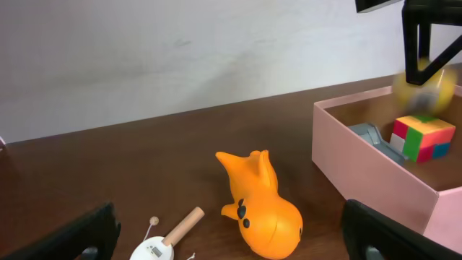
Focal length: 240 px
If you rotated the image a half turn, which side of the coloured puzzle cube at (422, 133) would the orange toy be on, left or right? -> Right
Which direction, right or left from the camera's perspective, does the orange toy travel if someone pushes it directly toward the coloured puzzle cube at (422, 133)? -> Right
